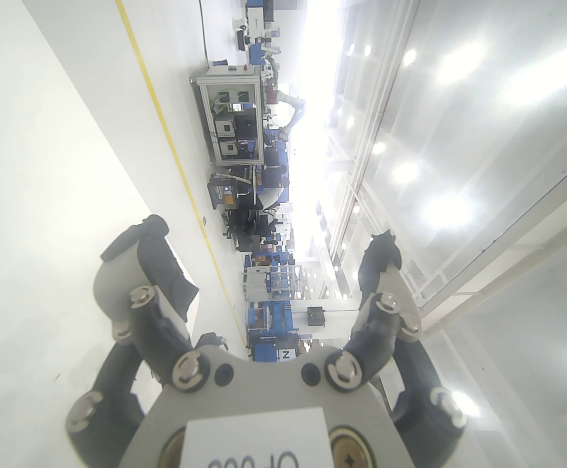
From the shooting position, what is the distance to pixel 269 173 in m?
3.684

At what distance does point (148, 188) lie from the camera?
166.6cm

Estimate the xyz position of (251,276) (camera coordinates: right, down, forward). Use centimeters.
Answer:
(-106.8, 136.9, 645.3)

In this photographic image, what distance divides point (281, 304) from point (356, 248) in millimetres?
3385

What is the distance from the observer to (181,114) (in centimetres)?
229.7

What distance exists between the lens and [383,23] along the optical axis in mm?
4867

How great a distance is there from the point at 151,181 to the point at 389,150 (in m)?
5.866

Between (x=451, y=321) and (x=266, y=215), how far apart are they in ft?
17.153

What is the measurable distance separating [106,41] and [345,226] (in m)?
7.308

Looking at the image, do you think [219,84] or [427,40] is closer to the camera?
[219,84]

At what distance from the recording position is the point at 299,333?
23.055 ft

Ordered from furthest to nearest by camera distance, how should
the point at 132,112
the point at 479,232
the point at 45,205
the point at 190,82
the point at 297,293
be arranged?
1. the point at 297,293
2. the point at 479,232
3. the point at 190,82
4. the point at 132,112
5. the point at 45,205

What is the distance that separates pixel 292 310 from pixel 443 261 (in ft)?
15.460

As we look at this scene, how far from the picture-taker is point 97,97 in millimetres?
1172

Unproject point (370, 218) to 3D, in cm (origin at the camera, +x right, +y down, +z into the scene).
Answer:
(272.3, -48.9, 653.4)

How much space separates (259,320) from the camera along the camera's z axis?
6.796 meters

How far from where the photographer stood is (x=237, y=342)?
5.071 meters

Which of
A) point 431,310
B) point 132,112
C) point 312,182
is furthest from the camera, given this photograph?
point 312,182

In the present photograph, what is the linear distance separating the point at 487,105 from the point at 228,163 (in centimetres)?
437.2

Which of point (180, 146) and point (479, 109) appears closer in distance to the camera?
point (180, 146)

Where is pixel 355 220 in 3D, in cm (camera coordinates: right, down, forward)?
(258.5, -49.6, 746.8)

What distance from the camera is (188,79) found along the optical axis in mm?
2504

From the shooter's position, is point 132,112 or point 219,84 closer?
point 132,112
